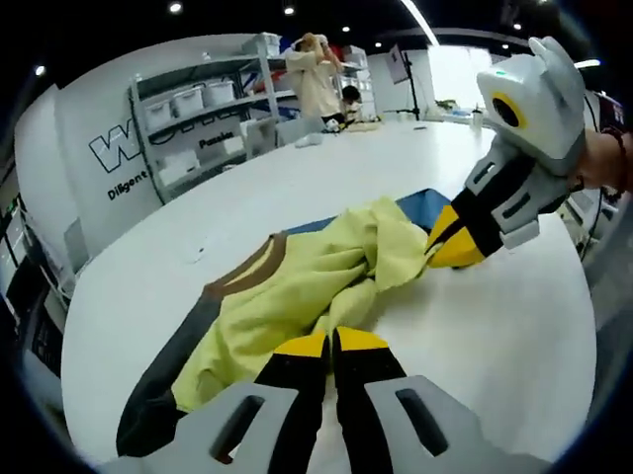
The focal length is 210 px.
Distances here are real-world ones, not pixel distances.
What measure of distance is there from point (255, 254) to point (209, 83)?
9.597 ft

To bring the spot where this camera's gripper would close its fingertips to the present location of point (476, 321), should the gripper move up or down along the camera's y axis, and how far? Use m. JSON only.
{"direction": "down", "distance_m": 0.024}

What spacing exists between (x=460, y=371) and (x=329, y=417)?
0.102 m

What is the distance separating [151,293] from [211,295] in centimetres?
14.1

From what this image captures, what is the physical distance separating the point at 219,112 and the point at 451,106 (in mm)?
3588

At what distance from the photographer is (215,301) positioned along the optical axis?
0.210 metres

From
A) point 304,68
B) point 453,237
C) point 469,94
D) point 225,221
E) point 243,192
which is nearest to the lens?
point 453,237

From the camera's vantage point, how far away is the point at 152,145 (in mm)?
1584

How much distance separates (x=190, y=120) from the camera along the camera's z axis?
1672 millimetres

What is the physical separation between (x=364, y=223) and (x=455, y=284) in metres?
0.113

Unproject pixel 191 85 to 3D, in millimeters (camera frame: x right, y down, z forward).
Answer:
(-1614, -1884, 1709)

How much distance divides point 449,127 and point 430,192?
4.135 feet

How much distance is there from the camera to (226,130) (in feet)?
7.532

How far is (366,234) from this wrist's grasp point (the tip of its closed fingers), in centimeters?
9.0

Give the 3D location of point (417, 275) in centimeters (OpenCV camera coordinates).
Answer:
(8.2, 3.2, 16.3)

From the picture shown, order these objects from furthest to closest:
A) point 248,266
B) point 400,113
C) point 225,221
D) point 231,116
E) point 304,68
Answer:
point 231,116, point 400,113, point 304,68, point 225,221, point 248,266

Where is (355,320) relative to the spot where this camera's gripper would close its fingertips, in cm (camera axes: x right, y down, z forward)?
(2.7, 1.0, 1.7)

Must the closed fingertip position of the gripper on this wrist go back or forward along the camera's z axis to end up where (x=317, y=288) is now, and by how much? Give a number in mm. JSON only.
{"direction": "forward", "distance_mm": 22}

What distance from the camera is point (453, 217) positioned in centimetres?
14.8

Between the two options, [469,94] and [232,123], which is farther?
[469,94]

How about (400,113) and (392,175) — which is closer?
(392,175)

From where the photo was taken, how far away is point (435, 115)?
246.7 centimetres

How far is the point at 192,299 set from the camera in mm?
226

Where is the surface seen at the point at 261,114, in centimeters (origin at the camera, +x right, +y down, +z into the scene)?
(-87.6, -180.4, 261.4)

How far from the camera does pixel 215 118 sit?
2115 mm

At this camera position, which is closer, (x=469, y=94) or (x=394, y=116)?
(x=394, y=116)

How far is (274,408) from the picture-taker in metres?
0.046
